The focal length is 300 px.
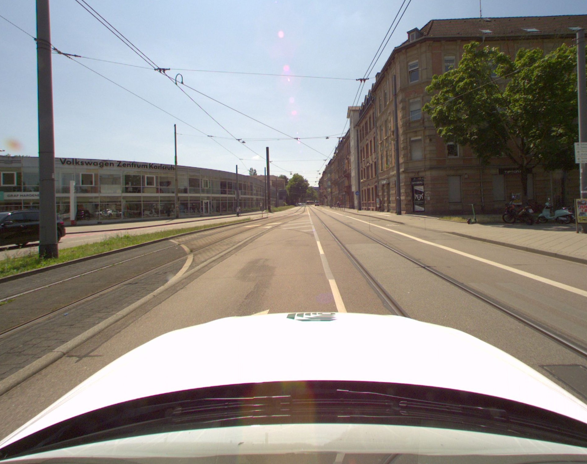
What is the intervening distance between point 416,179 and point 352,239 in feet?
60.3

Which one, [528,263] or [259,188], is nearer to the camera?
[528,263]

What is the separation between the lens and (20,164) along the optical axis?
104 ft

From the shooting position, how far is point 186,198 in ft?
144

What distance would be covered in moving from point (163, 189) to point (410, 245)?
3932cm

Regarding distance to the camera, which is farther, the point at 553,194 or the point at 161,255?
the point at 553,194

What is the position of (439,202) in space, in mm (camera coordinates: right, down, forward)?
(12852, -2590, 25388)

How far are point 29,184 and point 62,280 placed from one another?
130 feet

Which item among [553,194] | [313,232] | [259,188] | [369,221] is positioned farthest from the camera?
[259,188]

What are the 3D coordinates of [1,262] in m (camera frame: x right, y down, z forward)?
(-8.14, 0.79, 8.90)

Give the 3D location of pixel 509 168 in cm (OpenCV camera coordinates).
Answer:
(1902, -552, 2485)

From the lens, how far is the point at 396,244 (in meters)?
10.3

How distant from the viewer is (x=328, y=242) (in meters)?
11.5

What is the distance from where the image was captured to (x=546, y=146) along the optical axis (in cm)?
1727

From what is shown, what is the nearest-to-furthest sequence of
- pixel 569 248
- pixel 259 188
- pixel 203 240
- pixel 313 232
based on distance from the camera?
pixel 569 248 < pixel 203 240 < pixel 313 232 < pixel 259 188

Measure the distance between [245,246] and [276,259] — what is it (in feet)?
9.98

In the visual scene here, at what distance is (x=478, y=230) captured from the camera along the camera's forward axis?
13273mm

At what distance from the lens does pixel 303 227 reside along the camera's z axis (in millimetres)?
18534

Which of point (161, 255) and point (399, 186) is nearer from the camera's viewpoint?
point (161, 255)

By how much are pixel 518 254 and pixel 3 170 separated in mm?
44413

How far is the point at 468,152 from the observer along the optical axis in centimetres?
2486

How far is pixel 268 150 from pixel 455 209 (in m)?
40.0

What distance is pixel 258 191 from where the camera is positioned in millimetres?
66141
